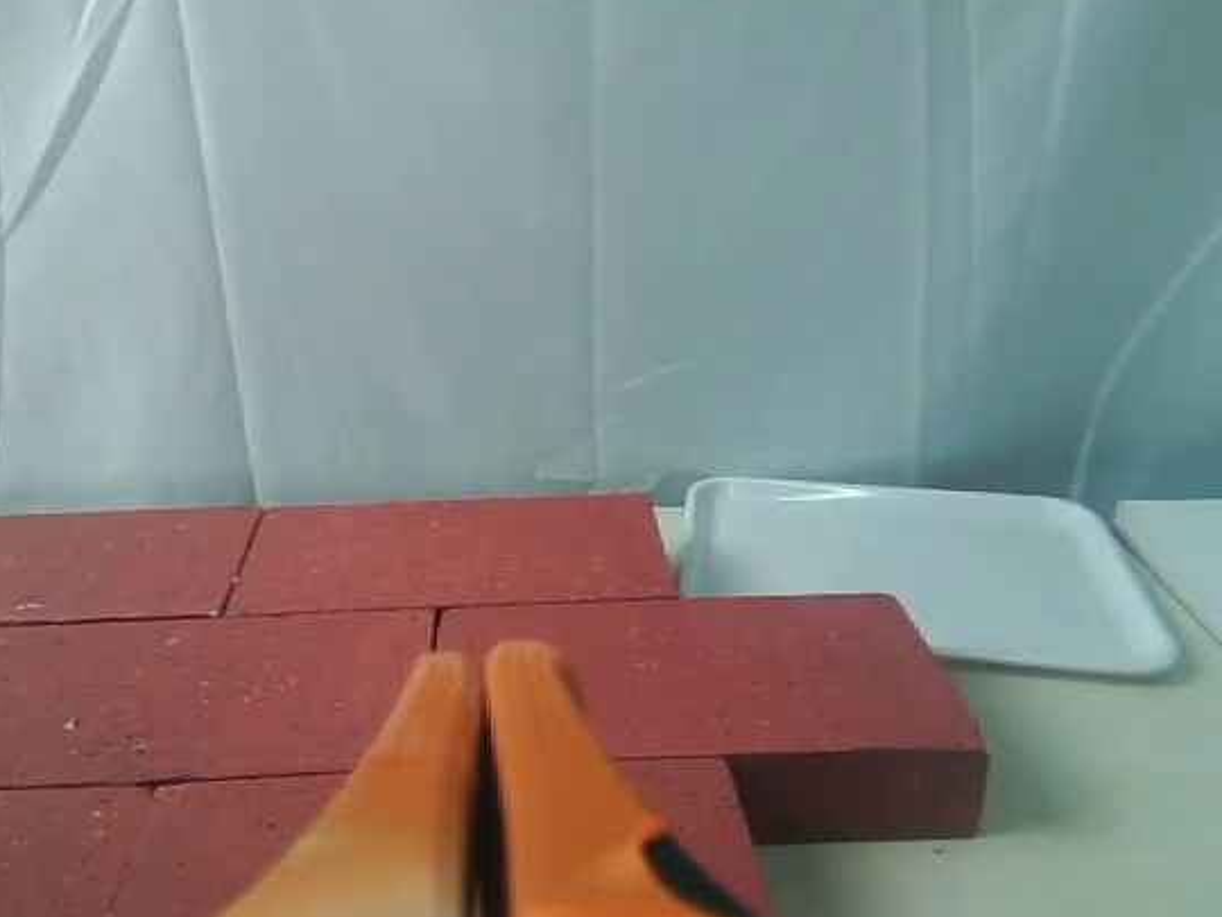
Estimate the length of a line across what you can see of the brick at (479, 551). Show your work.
Real size: about 23.4 cm
Edges: (247, 562), (661, 544)
Apparent size = sqrt((661 - 247)^2 + (562 - 544)^2) = 414 px
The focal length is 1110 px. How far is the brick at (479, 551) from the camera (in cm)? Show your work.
Depth = focal length * real size / apparent size = 1110 * 23.4 / 414 = 62.7 cm
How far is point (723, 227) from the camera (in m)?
0.721
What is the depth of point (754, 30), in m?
0.671
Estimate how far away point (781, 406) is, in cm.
77.3
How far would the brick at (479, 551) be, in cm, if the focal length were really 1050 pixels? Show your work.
Depth = focal length * real size / apparent size = 1050 * 23.4 / 414 = 59.3 cm
